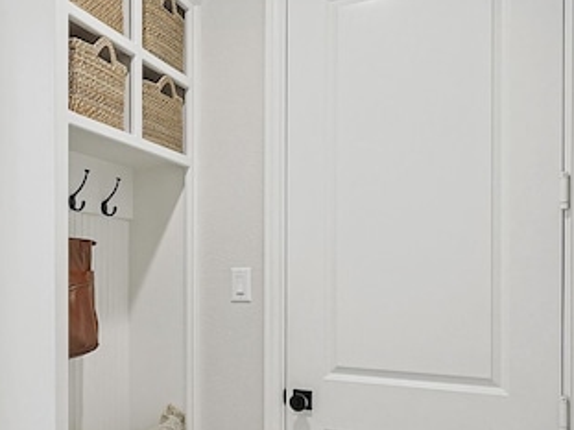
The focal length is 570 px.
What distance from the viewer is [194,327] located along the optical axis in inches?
76.6

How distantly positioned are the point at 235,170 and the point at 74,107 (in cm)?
68

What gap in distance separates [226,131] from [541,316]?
1.11 meters

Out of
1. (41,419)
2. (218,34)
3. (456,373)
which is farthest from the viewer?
(218,34)

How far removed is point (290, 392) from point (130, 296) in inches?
27.0

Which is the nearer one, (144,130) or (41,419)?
(41,419)

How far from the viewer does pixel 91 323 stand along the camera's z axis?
157 centimetres

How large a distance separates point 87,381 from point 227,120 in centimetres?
101

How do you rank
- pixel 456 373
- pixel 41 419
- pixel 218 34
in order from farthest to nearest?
pixel 218 34, pixel 456 373, pixel 41 419

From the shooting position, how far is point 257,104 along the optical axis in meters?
1.98

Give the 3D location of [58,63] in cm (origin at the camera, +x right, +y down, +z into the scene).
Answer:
(-55, -36, 133)

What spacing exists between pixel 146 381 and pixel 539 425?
4.05 feet

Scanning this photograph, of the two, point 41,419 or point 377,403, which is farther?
point 377,403

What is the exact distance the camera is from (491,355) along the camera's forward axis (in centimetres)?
167

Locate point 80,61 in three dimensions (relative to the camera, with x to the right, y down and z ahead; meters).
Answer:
(-0.54, -0.40, 1.45)

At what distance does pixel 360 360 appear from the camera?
178cm

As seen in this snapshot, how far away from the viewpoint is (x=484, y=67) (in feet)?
5.79

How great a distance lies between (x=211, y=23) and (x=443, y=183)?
3.20 ft

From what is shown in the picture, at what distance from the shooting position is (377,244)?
1799mm

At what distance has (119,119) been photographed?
1620 mm

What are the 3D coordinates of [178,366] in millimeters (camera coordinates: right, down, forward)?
(-386, 537, 1942)

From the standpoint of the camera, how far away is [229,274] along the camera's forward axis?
1952 millimetres

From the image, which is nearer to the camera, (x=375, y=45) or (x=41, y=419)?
(x=41, y=419)
